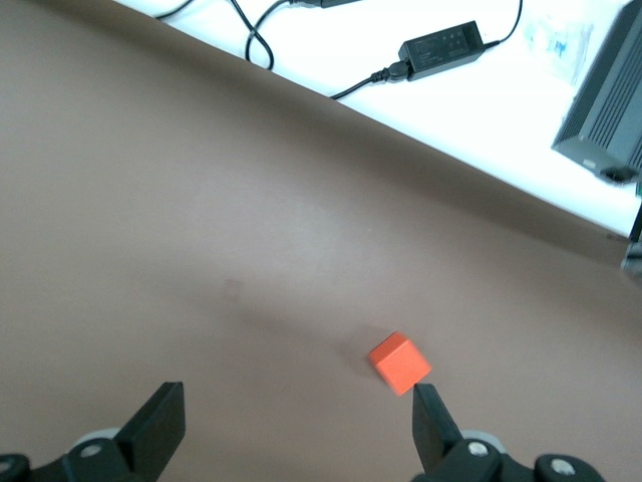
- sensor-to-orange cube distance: 18.5 inches
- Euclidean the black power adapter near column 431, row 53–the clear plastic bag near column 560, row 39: 9.0 inches
